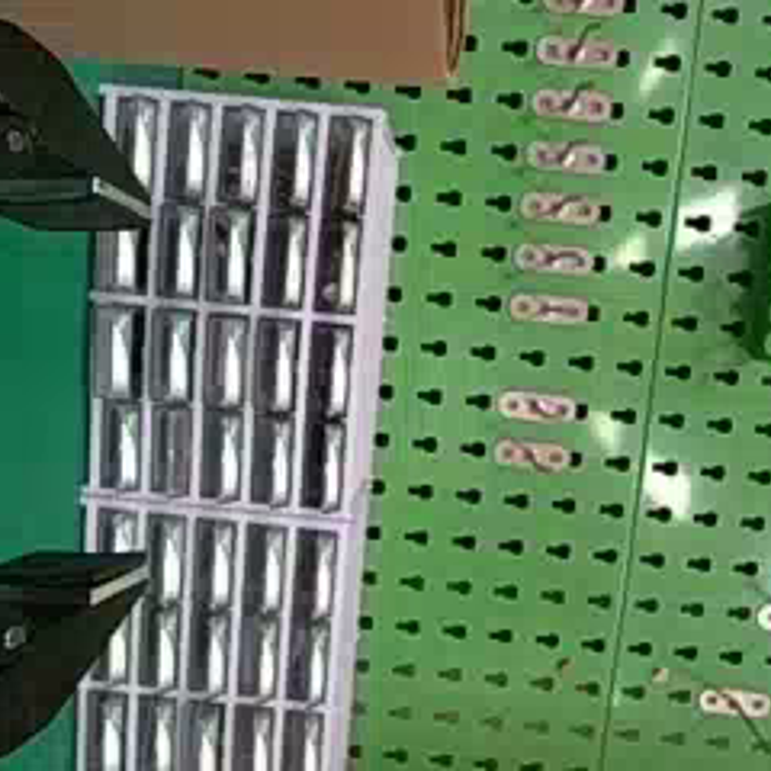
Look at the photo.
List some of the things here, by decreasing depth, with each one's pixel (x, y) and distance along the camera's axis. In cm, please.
- silver metal part: [518, 454], 79.0 cm
- silver metal part: [522, 406], 78.6 cm
- silver metal part: [547, 310], 77.4 cm
- silver metal part: [538, 258], 77.0 cm
- silver metal part: [541, 207], 76.6 cm
- silver metal part: [589, 159], 76.3 cm
- silver metal part: [576, 104], 75.6 cm
- silver metal part: [589, 53], 74.9 cm

